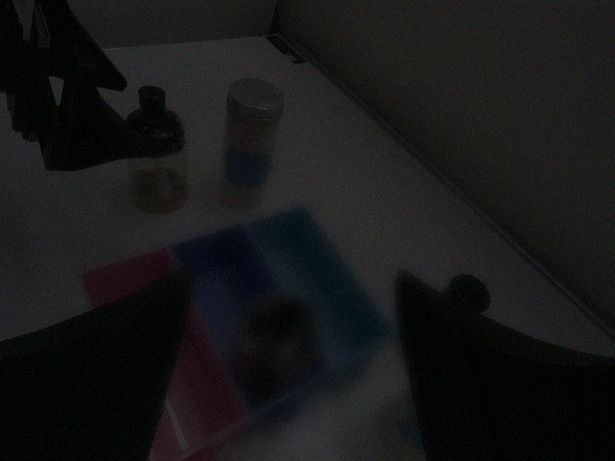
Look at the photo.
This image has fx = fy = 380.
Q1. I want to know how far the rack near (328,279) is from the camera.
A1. 41.8 cm.

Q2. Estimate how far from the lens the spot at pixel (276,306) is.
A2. Looks like 27.8 cm.

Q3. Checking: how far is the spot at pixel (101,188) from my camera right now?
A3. Its depth is about 44.9 cm.

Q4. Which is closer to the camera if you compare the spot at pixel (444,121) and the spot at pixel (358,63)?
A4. It looks like the spot at pixel (444,121) is nearer.

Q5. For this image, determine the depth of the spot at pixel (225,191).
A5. The depth is 46.4 cm.

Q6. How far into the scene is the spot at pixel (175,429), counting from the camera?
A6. Close to 31.1 cm.

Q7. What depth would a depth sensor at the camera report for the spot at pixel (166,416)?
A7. I'd estimate 31.6 cm.

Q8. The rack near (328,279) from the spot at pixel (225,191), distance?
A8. roughly 16.7 cm

